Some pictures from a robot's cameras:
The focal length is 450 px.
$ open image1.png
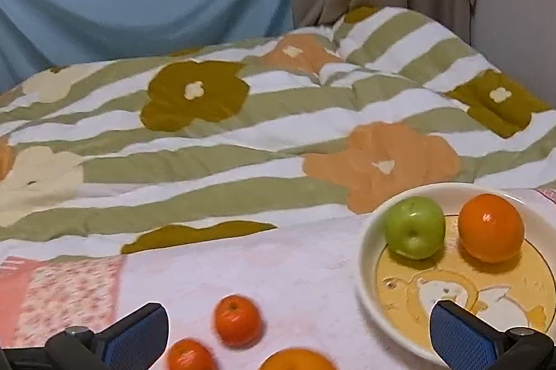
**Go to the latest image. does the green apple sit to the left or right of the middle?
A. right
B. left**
A.

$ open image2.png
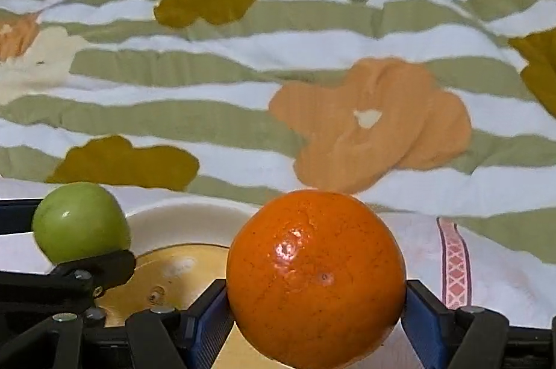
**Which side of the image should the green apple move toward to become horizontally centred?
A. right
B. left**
A.

